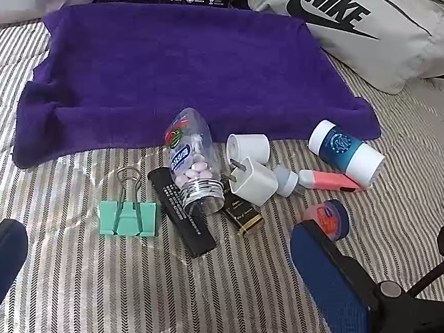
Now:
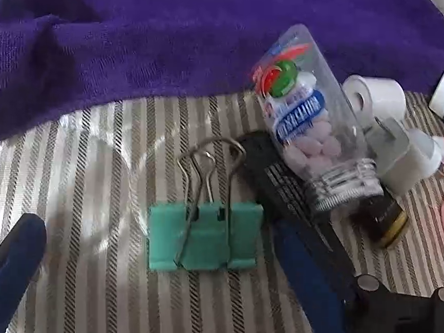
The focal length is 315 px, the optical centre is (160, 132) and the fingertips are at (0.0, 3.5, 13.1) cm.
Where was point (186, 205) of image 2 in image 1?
[117, 201]
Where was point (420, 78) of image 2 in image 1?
[301, 129]
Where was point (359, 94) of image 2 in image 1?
[234, 144]
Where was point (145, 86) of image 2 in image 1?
[105, 142]
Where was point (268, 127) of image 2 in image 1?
[168, 164]
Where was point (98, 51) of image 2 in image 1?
[79, 123]
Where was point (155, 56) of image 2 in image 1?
[111, 125]
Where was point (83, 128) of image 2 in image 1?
[70, 164]
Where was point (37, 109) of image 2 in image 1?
[46, 153]
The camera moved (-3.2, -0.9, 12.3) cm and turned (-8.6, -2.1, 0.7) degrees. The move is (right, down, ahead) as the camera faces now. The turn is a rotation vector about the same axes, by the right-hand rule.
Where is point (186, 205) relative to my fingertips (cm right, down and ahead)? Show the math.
In image 1: (117, 201)
Lens distortion: small
Corrected for the turn = (117, 201) rotated by (8.6, 2.1, -0.7) degrees = (130, 153)
Disparity in x = 130 − 186 = -56 px
Pixels from centre = 130 − 160 = -30 px
Depth = (focal length × move right − pixels from centre × move ahead) ÷ disparity = (315 × (-3.2) − (-30) × 12.3) ÷ (-56) = (-1008 − (-369)) ÷ (-56) = -639 ÷ (-56) = 11.4 cm
Right of the camera = (x − centre x) × depth ÷ focal length = (186 − 160) × 11.4 ÷ 315 = 0.9 cm
Down from the camera = (y − centre y) × depth ÷ focal length = (205 − 132) × 11.4 ÷ 315 = 2.6 cm
From the fingertips = (right, down, depth) − fingertips = (0.9, 2.6, 11.4) − (0.0, 3.5, 13.1) = (0.9, -0.9, -1.7) cm
Between the fingers? maybe
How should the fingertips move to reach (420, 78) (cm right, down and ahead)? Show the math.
In image 1: (301, 129)
Lens distortion: too large to triangulate
Estimated depth ≈ 16.2 cm
Right of the camera ≈ 18.2 cm
Down from the camera ≈ -3.8 cm
From the fingertips = (right, down, depth) − fingertips = (18.2, -3.8, 16.2) − (0.0, 3.5, 13.1) = (18.2, -7.3, 3.1) cm
Between the fingers? no
